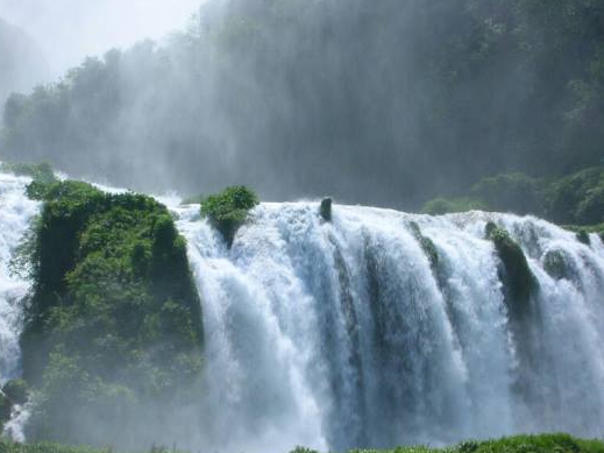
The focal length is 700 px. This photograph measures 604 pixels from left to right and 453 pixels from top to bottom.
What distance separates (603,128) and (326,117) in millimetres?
22262

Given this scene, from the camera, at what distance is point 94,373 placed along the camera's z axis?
1805cm

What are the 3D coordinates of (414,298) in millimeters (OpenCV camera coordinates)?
(3792, 2431, 23690)

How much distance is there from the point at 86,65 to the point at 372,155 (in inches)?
1236

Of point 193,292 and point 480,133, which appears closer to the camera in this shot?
point 193,292

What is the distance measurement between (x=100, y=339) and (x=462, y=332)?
12.6 m

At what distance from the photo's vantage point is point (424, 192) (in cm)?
5480

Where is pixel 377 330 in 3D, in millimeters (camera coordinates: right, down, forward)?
(2495, 3425, 23200)

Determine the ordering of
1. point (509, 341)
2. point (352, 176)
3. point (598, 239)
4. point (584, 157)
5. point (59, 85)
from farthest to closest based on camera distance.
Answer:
point (59, 85) → point (352, 176) → point (584, 157) → point (598, 239) → point (509, 341)

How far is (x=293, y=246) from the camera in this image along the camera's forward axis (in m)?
23.0

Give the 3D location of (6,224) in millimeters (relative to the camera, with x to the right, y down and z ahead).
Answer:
(-10417, -83, 24419)

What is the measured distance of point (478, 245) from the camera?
27147mm

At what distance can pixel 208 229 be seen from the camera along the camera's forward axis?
2363 cm

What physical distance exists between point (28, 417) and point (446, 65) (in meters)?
46.9

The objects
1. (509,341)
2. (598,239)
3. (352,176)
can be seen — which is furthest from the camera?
(352,176)

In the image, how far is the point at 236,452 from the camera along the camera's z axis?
18878mm

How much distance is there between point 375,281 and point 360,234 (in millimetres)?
1674

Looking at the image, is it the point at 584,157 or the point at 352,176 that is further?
the point at 352,176

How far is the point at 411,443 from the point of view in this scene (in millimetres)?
21908

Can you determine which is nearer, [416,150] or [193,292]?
[193,292]

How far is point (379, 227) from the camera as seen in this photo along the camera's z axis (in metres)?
24.5

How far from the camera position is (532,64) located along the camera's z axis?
174ft

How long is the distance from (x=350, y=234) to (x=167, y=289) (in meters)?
7.00
